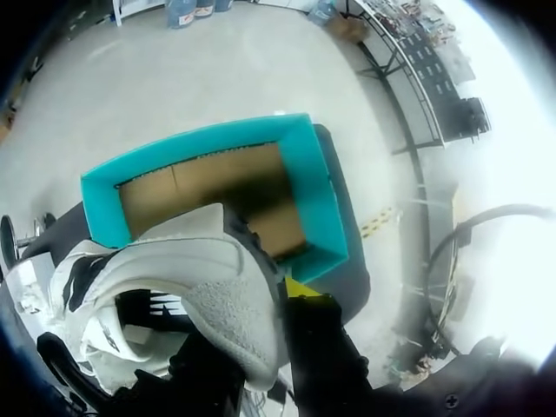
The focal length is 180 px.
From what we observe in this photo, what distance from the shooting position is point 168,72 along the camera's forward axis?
37.13 inches

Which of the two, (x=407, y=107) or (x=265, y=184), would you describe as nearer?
(x=265, y=184)

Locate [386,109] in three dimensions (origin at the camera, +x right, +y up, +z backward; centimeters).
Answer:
(151.4, 132.5, -182.7)

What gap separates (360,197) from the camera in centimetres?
159.0

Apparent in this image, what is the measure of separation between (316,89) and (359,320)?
2.526m

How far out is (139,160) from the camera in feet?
0.758

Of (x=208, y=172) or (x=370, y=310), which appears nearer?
(x=208, y=172)

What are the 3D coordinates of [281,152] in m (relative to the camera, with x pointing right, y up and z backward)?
(0.023, 0.137, -0.427)

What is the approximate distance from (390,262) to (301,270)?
2.112 meters

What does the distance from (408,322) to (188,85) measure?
4.557 metres

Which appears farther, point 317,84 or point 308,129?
point 317,84

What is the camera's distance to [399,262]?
6.308 ft

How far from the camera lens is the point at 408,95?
1.564 m

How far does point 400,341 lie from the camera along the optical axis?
2.205 m

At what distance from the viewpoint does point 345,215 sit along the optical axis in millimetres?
520

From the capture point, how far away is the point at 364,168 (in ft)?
5.302

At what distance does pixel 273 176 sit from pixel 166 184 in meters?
0.245

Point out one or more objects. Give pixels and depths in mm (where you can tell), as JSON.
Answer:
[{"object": "teal shoebox", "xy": [317, 204], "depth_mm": 366}, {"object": "shoe", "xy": [191, 295]}]
